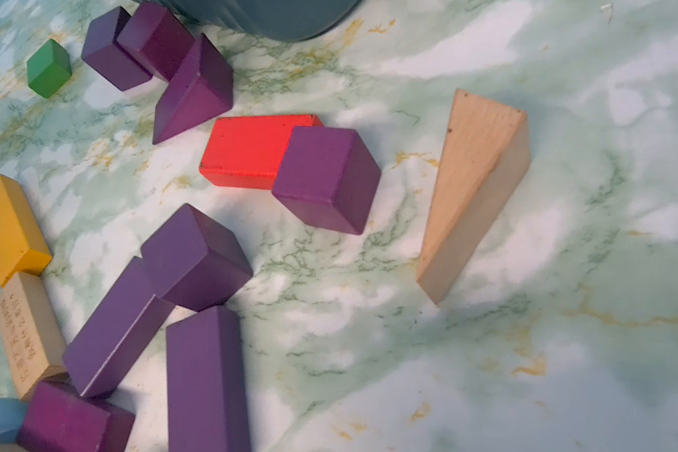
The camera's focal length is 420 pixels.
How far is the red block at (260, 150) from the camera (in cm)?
18.7
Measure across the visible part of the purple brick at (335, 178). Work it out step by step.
Real size: about 3.9 cm
Opposite edges: (282, 162), (375, 191)
Size in the image = sqrt((375 - 282)^2 + (191 - 162)^2) = 97 px
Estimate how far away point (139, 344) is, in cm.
19.9
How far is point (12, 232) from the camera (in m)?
0.257
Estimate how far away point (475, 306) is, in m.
0.145
